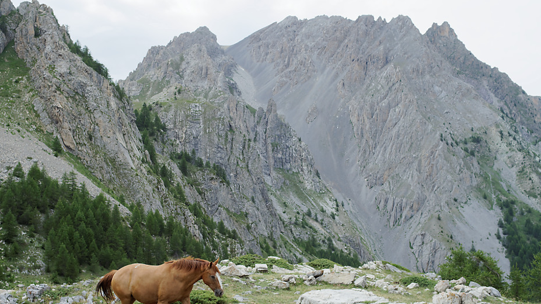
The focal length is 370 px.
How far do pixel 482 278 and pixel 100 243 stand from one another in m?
47.4

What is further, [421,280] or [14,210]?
[14,210]

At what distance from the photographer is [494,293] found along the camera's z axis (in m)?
25.1

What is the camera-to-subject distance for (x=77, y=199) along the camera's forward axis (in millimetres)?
53279

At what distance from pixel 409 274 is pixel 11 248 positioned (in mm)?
45167

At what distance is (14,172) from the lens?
5525cm

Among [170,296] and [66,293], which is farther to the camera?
[66,293]

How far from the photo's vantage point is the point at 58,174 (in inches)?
2401

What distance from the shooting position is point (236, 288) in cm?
2802

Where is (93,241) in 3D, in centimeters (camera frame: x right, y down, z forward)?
(-2251, 1139, 4647)

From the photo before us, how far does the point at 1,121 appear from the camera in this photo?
6700 centimetres

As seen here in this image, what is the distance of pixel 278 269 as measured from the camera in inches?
1582

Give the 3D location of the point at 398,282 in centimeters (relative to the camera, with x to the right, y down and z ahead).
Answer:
(1136, 1162, 3364)

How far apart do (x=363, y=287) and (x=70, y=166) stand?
56742 mm

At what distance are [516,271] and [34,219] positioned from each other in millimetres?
59332

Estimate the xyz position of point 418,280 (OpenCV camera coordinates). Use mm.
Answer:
(12518, 10892, 32168)

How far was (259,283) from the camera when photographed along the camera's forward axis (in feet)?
103

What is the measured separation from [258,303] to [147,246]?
37.4 metres

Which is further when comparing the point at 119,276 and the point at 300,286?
the point at 300,286

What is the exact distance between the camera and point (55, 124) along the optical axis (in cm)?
7350

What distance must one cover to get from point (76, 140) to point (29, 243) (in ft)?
117

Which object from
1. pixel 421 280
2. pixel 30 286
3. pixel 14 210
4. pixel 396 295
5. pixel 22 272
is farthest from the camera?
pixel 14 210

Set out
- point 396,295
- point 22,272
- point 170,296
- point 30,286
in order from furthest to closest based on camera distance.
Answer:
point 22,272, point 396,295, point 30,286, point 170,296
